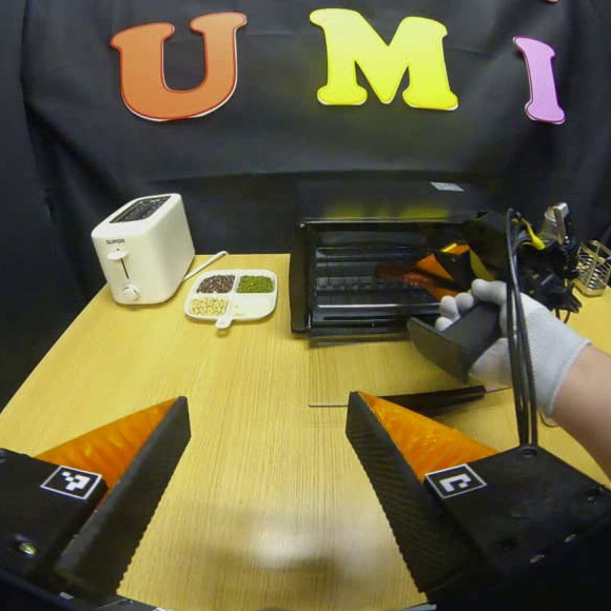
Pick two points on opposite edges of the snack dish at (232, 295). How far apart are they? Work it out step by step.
Actual size: about 15.1 cm
Edges: (188, 297), (276, 299)
Apparent size = sqrt((276 - 188)^2 + (299 - 297)^2) = 88 px
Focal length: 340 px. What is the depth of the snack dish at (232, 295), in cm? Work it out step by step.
Distance = focal length * actual size / apparent size = 340 * 15.1 / 88 = 58.3 cm
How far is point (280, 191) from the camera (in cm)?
72.8
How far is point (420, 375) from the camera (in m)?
0.39
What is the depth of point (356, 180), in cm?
71.9
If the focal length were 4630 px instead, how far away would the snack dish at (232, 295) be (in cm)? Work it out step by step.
Distance = focal length * actual size / apparent size = 4630 * 15.1 / 88 = 794.5 cm
